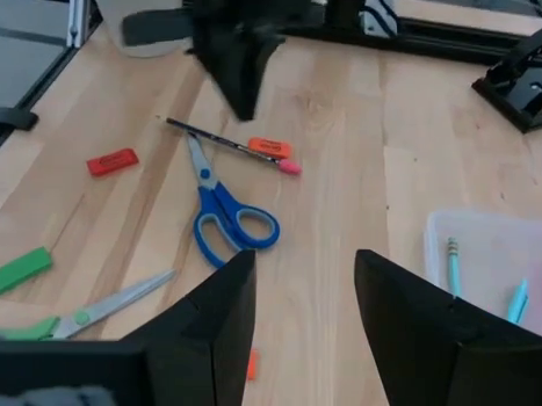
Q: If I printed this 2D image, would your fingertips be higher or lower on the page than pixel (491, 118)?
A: lower
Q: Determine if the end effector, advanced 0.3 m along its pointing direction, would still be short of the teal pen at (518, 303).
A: nope
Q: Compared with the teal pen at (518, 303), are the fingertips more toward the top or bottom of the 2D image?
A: top
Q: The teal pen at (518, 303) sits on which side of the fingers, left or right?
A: right
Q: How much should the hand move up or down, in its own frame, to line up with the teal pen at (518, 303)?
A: down 0.143 m
